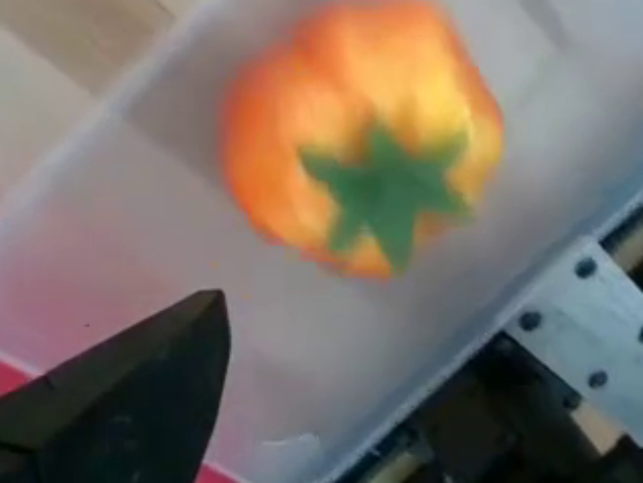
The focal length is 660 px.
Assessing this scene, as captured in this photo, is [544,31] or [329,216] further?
[544,31]

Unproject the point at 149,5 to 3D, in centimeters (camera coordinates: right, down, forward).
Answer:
(-5.1, -7.0, 19.7)

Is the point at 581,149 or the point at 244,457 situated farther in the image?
the point at 581,149

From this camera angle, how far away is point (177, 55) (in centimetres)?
20.5

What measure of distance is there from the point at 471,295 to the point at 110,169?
152 millimetres

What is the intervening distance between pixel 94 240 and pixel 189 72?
0.218 feet

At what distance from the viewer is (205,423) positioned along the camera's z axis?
0.325 ft

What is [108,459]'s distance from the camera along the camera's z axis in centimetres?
7.3

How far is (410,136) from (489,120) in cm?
2.5

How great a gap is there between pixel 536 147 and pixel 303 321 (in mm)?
115

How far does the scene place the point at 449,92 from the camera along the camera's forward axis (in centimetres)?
16.5

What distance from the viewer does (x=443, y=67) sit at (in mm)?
163

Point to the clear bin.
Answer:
(564, 82)

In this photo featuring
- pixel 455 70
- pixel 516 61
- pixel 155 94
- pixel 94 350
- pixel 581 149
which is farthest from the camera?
pixel 581 149

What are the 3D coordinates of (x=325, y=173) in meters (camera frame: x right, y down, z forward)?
(0.001, -0.017, 0.169)

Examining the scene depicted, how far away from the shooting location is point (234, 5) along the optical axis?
20.2 centimetres

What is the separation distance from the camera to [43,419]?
6.8 cm

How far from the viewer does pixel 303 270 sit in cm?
25.4
